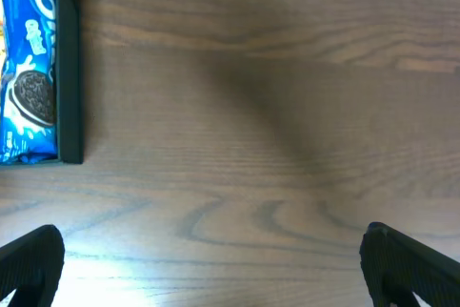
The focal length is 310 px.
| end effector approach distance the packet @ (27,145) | 14.1 cm |
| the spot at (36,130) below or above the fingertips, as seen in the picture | above |
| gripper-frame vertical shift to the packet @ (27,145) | down: 3.6 cm |
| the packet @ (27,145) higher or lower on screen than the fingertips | higher |
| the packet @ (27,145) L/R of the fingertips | left |
